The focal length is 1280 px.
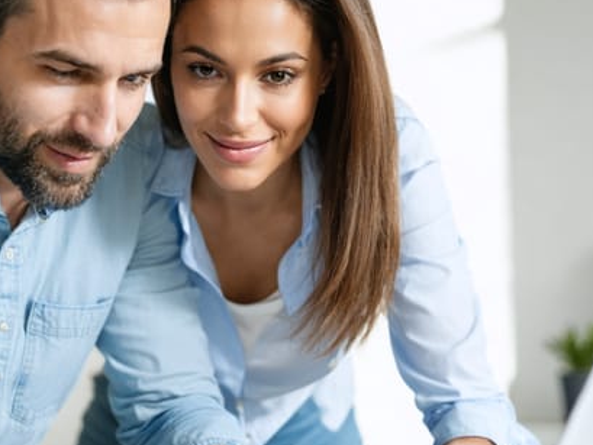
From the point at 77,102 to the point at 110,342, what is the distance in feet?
1.03

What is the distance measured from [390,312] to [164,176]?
1.13 feet

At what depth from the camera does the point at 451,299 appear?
1.61 metres

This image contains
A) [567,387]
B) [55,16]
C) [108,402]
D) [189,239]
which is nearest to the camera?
[55,16]

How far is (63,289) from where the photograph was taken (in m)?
1.39

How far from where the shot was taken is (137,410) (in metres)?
1.41

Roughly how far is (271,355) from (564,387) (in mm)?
1996

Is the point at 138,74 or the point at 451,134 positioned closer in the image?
the point at 138,74

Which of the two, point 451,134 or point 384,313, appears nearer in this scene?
point 384,313

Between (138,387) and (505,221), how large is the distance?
2.64m

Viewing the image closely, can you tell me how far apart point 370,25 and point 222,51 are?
22cm

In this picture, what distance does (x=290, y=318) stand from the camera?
1689 mm

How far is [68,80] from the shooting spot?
1281 mm

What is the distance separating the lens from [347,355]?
1.89 meters

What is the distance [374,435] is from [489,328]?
49cm

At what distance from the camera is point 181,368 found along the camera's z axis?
4.69 ft

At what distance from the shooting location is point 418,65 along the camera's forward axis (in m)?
3.85

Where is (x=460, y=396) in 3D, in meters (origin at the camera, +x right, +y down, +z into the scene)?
(0.20, 0.21, 1.57)

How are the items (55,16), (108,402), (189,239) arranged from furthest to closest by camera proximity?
(108,402), (189,239), (55,16)

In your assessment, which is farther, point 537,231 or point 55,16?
point 537,231

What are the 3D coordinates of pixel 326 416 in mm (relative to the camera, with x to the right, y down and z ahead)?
(47, 303, 1996)

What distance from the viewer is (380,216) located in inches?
61.4

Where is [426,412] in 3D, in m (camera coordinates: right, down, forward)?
(0.16, 0.24, 1.61)
